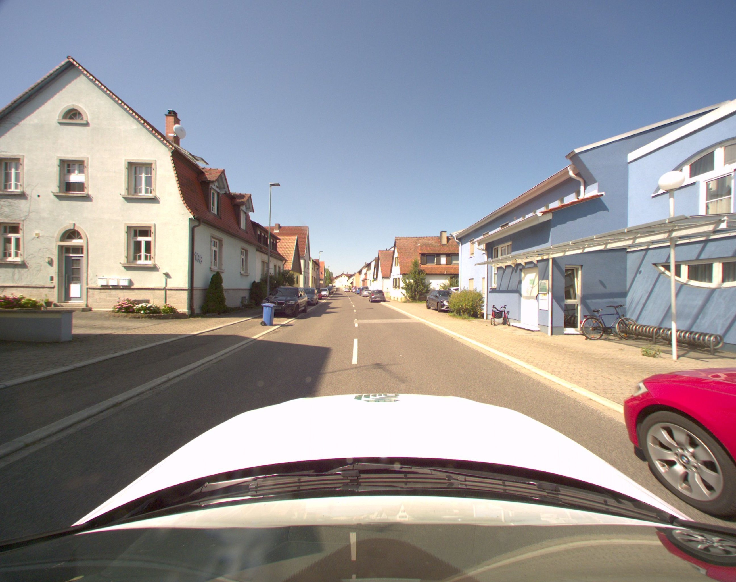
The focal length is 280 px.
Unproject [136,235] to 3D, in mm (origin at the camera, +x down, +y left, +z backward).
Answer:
(-2409, 10765, -12526)

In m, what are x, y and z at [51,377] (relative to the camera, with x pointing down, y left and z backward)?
(1.48, 5.46, -4.67)

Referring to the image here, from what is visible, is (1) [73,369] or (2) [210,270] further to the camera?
(2) [210,270]

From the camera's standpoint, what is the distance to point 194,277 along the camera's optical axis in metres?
13.0

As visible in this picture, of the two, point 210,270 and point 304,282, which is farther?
point 304,282

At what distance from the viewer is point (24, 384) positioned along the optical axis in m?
4.33

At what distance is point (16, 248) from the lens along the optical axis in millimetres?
12412

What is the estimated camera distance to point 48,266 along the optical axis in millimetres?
12228

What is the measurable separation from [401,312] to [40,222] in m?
18.2

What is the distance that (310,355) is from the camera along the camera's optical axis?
672 cm

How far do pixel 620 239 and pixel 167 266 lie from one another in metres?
16.3

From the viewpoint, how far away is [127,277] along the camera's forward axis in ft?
40.5

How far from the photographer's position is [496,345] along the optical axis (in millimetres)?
7151

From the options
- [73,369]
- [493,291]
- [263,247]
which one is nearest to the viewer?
[73,369]

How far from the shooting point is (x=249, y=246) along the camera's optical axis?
20.2 metres

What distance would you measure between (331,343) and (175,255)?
9.42 metres

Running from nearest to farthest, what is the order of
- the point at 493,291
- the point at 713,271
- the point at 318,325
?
the point at 713,271, the point at 318,325, the point at 493,291

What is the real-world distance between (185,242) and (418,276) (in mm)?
21539

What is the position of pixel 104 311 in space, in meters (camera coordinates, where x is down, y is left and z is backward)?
(0.99, 11.92, -12.24)

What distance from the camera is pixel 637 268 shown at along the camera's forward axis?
338 inches

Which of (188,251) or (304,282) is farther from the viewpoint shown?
(304,282)

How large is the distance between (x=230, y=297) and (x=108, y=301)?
18.3 ft

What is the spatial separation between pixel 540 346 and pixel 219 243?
52.8 feet
